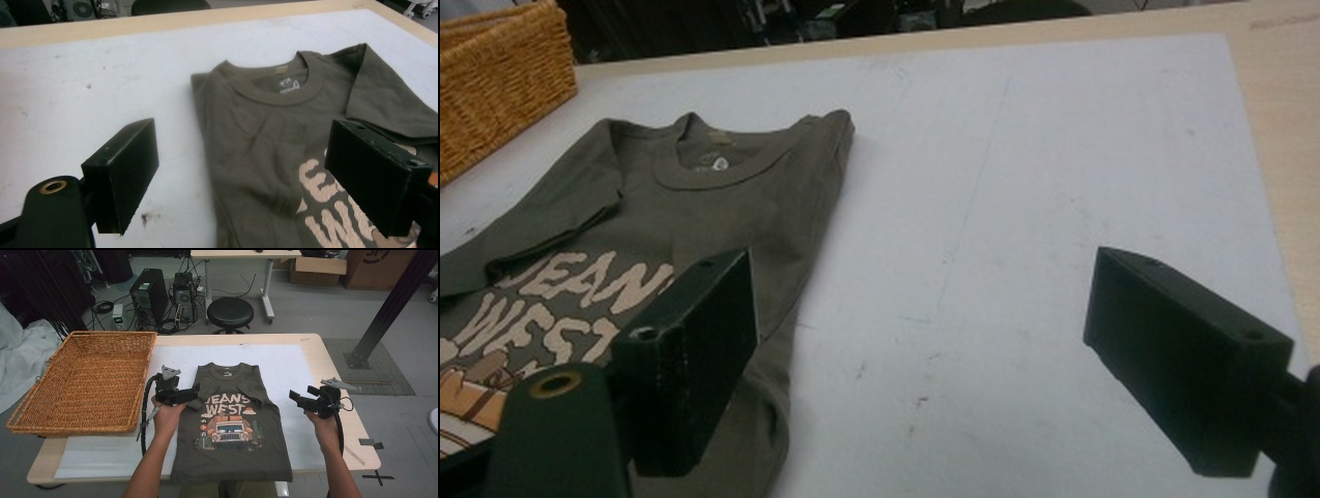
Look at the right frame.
Prompt: Please give distance of the shirt at (741,208) from the spot at (1285,177). Tell me briefly.
Response: I get 272 millimeters.

Prompt: From the camera, how far is the shirt at (741,208)? Tell me briefly.
Response: Somewhere near 271 millimeters.

Prompt: Would you say the spot at (1033,309) or the spot at (706,276) is farther from the camera? Tell me briefly.
Response: That's the spot at (1033,309).

Prompt: Please report the distance between the lens and the spot at (955,301). Tell me briefly.
Response: I'd estimate 191 millimeters.

Prompt: Along the viewing direction, how far away is the spot at (808,133)? Tell me briefly.
Response: 287 millimeters.

